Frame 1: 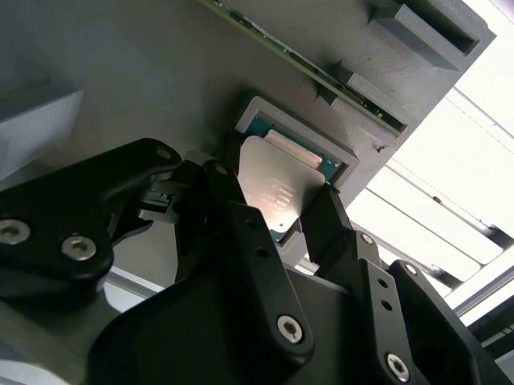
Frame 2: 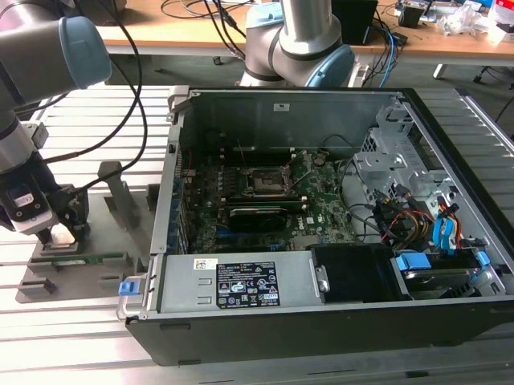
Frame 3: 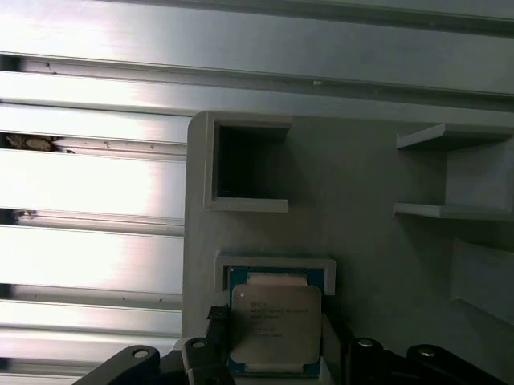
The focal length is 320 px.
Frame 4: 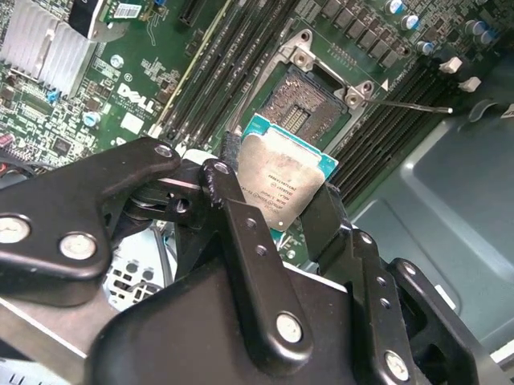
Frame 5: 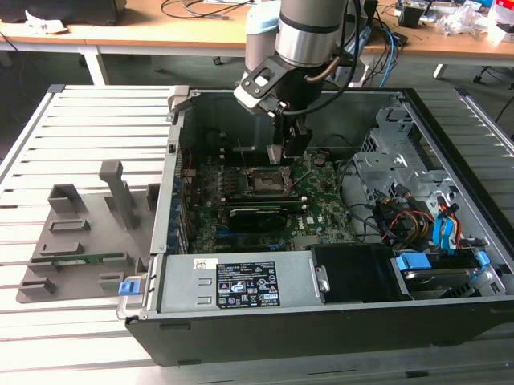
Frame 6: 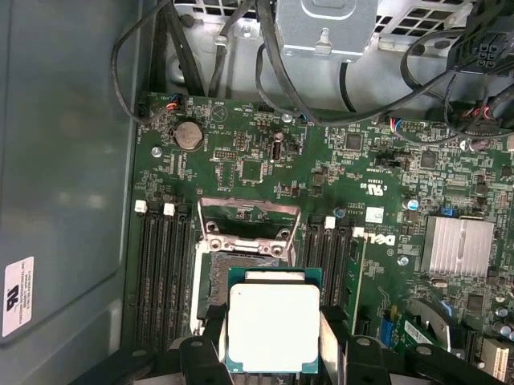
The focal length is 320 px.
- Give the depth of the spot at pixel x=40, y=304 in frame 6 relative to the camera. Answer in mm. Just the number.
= 151
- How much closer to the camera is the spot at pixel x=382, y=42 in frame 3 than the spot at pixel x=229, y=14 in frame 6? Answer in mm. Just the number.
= 69
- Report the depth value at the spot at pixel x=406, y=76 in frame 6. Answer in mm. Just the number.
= 226
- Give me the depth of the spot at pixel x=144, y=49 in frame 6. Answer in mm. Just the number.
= 239
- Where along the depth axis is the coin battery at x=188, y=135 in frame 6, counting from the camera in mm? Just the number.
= 235
